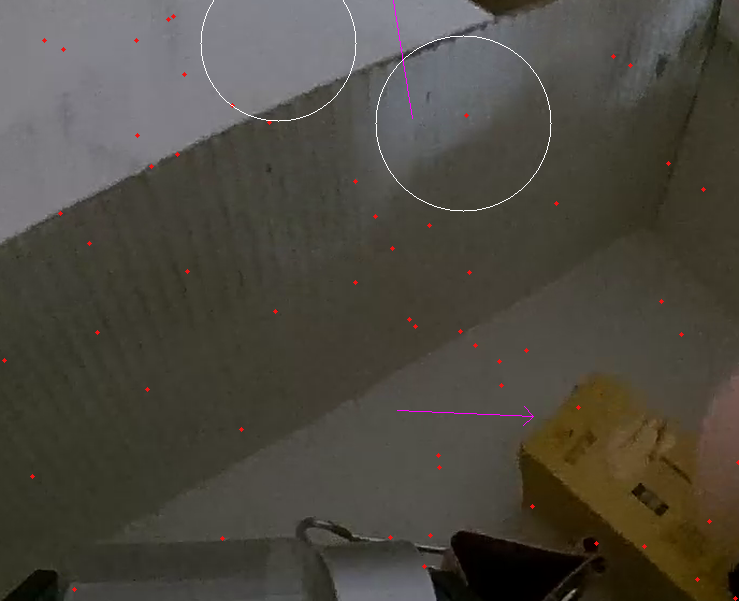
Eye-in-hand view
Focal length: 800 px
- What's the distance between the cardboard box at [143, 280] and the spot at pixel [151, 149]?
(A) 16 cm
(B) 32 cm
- A
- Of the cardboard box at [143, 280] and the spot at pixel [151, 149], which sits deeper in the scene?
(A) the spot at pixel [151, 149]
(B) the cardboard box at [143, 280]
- A
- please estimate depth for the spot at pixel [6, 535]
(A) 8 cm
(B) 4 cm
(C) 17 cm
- C
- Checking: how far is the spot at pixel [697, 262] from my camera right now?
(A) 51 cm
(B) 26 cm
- B
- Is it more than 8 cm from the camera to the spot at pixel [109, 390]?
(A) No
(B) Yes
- B
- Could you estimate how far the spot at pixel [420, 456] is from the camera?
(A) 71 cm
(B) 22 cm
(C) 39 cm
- B
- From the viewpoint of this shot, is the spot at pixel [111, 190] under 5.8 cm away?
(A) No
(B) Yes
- A
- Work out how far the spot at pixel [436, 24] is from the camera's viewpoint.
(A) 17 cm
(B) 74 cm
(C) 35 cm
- C
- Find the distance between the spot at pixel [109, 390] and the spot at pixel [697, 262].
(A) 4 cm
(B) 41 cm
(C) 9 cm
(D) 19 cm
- D
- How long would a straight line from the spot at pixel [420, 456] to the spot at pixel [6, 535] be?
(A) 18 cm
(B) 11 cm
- B
